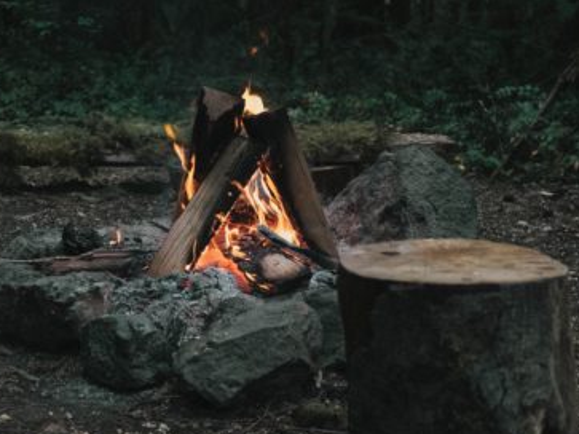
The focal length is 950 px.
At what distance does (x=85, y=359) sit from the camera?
4.34 meters

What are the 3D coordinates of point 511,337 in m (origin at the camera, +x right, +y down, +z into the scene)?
(0.62, 0.34, 2.76)

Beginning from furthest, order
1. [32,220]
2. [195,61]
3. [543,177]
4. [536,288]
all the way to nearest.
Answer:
[195,61]
[543,177]
[32,220]
[536,288]

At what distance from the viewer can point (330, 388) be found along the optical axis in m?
4.26

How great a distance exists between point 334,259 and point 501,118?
489 cm

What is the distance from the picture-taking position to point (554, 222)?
24.9 ft

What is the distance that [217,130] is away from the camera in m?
5.37

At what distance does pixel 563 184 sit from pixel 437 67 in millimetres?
3216

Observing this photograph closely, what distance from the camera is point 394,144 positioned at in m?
8.06

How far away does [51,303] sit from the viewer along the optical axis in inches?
180

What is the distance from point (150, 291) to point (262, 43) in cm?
893

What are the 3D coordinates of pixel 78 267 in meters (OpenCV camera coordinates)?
(-1.16, 0.28, 5.16)

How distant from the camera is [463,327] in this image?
8.97 ft

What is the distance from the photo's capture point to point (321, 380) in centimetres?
429

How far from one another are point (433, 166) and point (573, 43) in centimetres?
562

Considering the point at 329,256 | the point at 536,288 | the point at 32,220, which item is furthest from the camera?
the point at 32,220

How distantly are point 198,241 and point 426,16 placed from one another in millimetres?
12765

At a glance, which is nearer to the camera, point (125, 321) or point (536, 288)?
point (536, 288)

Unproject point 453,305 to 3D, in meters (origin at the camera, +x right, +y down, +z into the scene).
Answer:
(0.46, 0.25, 2.73)

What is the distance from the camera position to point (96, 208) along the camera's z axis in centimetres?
779

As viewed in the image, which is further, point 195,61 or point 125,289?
point 195,61

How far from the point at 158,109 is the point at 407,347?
8989 millimetres

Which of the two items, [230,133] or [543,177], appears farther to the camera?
[543,177]
